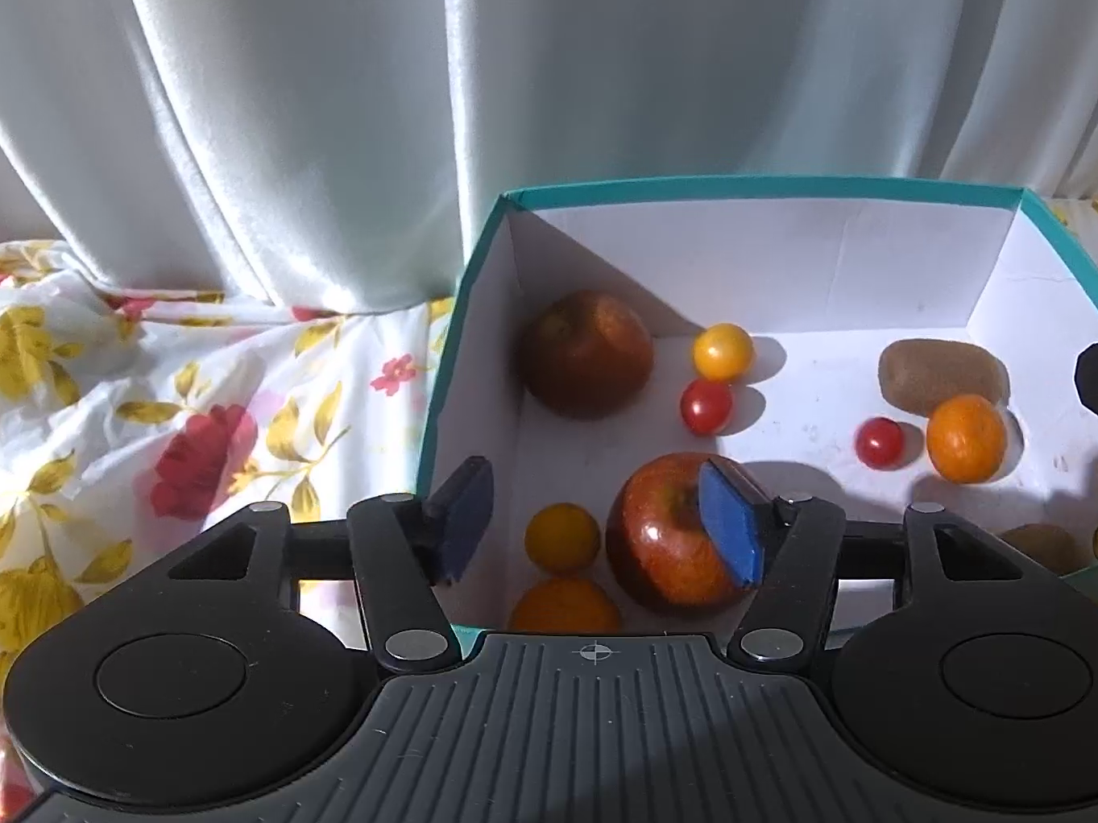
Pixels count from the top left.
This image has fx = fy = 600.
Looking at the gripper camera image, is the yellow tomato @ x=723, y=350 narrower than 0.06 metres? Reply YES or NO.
YES
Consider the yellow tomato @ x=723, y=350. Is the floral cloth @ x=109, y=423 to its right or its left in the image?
left
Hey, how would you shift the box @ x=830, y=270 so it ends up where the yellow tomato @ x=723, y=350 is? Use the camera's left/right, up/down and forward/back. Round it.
0.06 metres to the left, 0.04 metres down and 0.00 metres back
